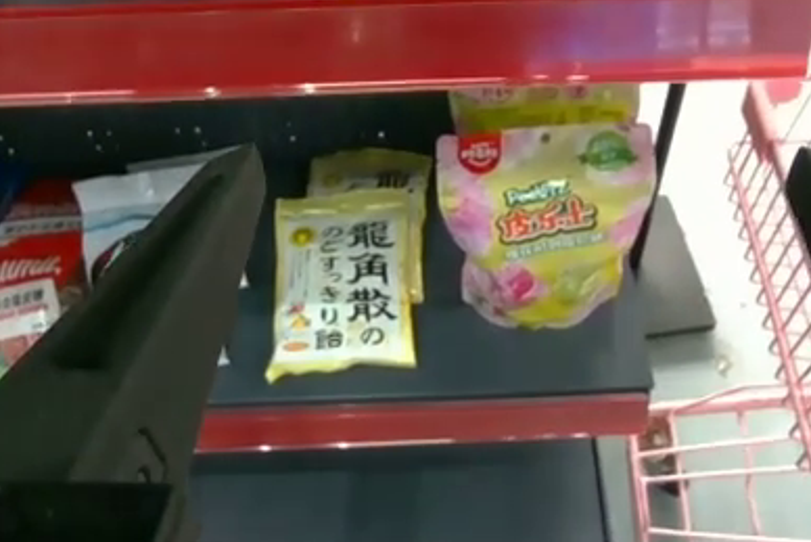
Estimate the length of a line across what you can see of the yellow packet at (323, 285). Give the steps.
Physical size ≈ 12.0 cm
Endpoints: (277, 288), (404, 282)
Apparent size = √((404 − 277)² + (288 − 282)²) = 127 px
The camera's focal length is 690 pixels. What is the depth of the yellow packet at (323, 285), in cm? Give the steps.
Distance = focal length × physical size ÷ apparent size = 690 × 12.0 ÷ 127 = 65.2 cm
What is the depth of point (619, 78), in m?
0.294
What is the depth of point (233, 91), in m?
0.286
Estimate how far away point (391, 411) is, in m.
0.607
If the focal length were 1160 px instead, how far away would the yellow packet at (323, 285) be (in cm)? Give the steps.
Distance = focal length × physical size ÷ apparent size = 1160 × 12.0 ÷ 127 = 109.6 cm
